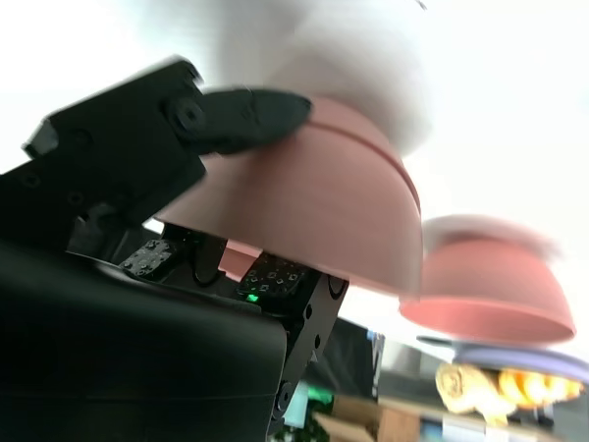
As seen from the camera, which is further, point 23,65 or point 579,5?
point 23,65

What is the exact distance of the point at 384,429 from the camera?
5.489 ft

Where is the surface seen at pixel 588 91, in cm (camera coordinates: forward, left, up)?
(15.7, -12.1, 5.3)

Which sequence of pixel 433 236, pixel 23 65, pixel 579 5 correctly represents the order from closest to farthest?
pixel 579 5, pixel 23 65, pixel 433 236

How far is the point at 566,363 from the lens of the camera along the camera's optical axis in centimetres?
49.9

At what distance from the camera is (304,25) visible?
163 millimetres

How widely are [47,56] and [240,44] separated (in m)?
0.13

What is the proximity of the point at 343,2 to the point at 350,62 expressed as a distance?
0.096 ft

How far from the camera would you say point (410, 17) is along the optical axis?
14.8 cm

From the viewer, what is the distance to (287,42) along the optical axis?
174 millimetres

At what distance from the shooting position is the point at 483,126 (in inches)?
7.45

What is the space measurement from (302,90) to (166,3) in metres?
0.07

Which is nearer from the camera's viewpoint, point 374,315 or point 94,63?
point 94,63

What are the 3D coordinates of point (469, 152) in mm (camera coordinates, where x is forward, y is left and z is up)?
(209, -95, 37)

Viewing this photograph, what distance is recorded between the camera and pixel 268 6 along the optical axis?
0.521 ft

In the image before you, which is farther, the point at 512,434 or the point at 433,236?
the point at 512,434

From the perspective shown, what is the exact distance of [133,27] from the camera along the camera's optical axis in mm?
187

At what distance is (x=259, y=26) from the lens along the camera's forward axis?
0.17 m

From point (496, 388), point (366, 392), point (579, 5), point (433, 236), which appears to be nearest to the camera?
point (579, 5)

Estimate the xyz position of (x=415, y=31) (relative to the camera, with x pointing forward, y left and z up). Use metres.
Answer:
(0.153, -0.048, 0.075)

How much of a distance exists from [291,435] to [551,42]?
150.92 inches

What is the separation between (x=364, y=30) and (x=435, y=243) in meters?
0.21

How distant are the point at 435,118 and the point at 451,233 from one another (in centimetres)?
13.4
